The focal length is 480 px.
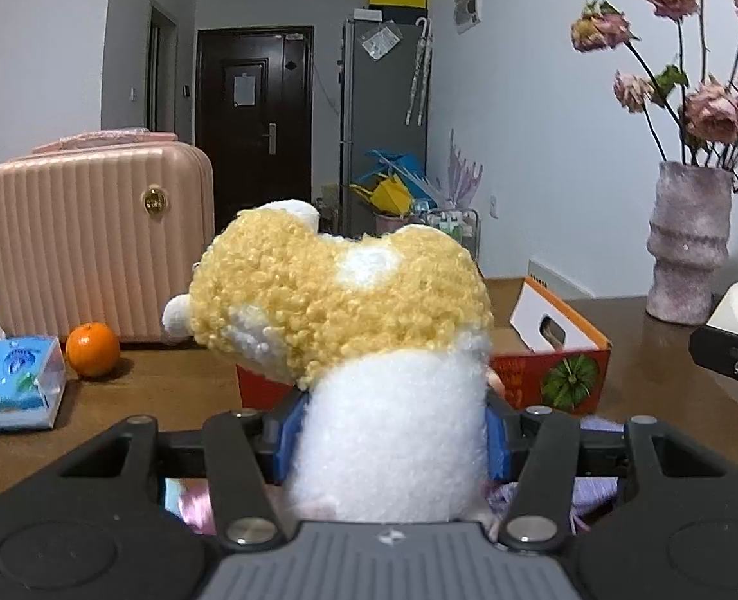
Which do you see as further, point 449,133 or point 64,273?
point 449,133

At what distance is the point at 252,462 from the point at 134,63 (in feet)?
11.248

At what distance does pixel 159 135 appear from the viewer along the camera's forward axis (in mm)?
539

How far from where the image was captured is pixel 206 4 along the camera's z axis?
395.1 cm

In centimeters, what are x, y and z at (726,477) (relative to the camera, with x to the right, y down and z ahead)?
(6.1, 3.2, 6.3)

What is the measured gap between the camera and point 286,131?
4560mm

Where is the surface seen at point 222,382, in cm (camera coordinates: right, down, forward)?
(-15.3, 8.6, 48.1)

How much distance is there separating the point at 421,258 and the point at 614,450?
75 mm

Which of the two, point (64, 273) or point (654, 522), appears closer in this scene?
point (654, 522)

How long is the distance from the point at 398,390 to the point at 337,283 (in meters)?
0.036

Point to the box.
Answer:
[556,351]

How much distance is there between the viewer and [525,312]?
590 millimetres

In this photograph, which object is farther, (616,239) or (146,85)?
(146,85)

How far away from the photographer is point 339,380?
0.121m

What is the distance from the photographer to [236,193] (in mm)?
4686

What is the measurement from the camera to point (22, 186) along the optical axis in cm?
44.6

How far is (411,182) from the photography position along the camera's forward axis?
2629 millimetres

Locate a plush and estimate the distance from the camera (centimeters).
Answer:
(358, 356), 12.5 centimeters

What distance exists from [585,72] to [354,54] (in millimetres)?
1983
